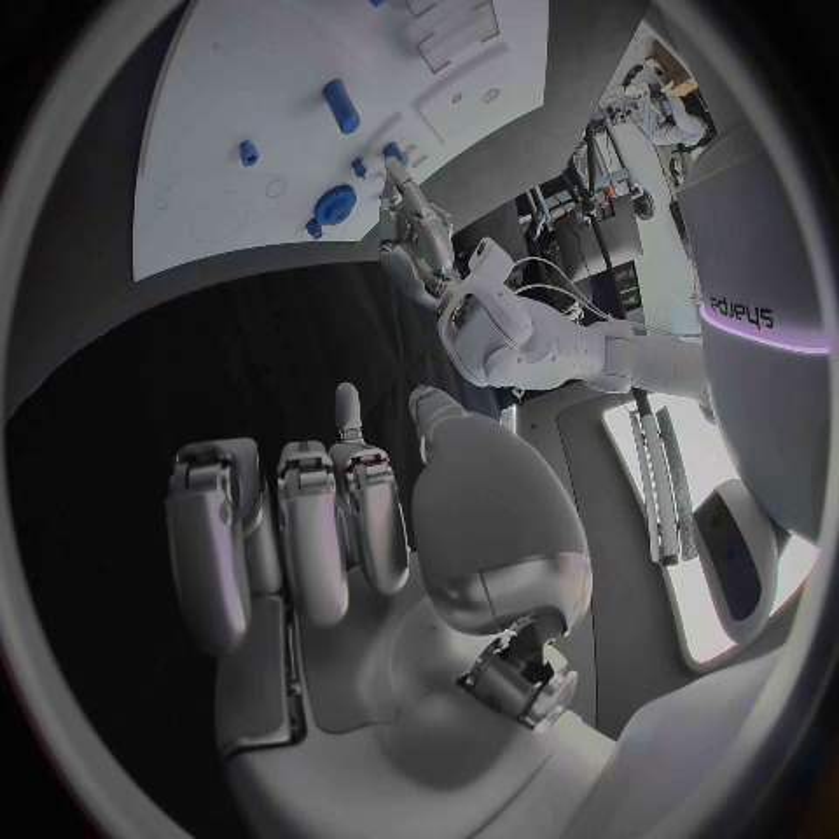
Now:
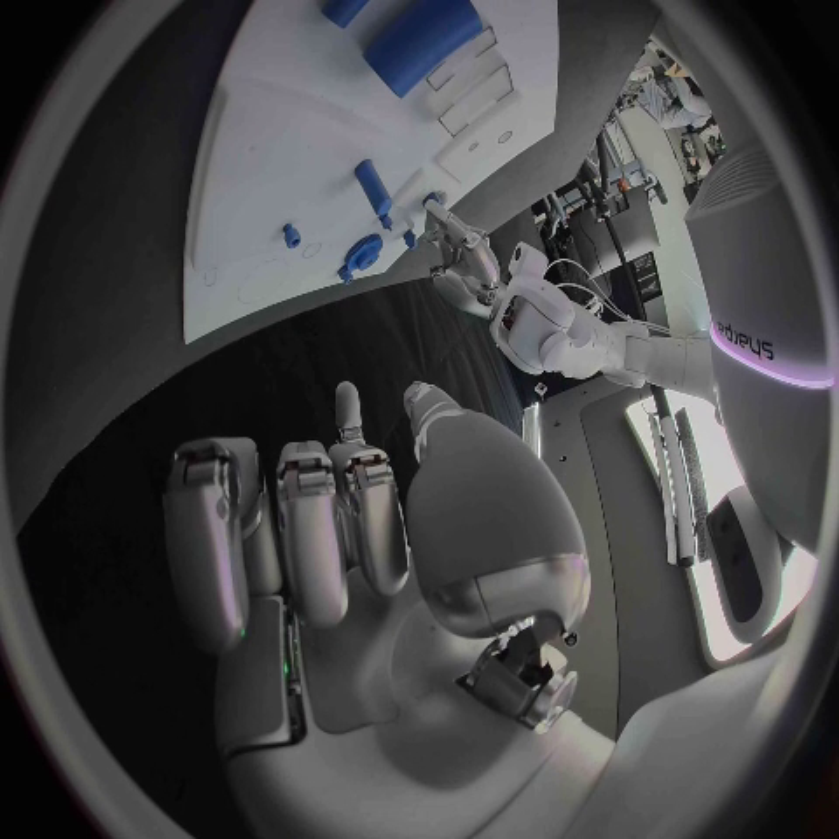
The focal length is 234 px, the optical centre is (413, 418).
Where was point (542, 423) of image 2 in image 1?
[519, 426]
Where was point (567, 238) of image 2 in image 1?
[551, 243]
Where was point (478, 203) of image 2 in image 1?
[462, 178]
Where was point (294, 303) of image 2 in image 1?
[258, 257]
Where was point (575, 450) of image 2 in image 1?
[552, 452]
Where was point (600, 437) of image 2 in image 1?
[576, 441]
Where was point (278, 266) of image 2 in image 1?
[238, 201]
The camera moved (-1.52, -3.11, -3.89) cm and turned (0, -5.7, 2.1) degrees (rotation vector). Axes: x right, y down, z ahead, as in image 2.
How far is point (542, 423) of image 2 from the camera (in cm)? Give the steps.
Same point in image 1: (519, 426)
Lens distortion: too large to triangulate
Estimated depth ≈ 250.8 cm
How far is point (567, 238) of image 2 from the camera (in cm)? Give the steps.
Same point in image 1: (551, 243)
Lens distortion: too large to triangulate
Estimated depth ≈ 176.7 cm
